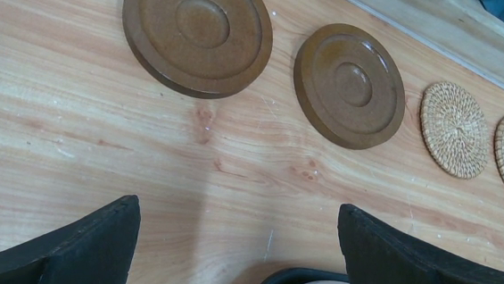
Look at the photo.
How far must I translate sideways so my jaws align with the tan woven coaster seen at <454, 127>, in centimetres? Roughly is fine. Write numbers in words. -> Right: twenty-one centimetres
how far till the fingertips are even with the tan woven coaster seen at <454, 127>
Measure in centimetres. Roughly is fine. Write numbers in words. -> Seventeen centimetres
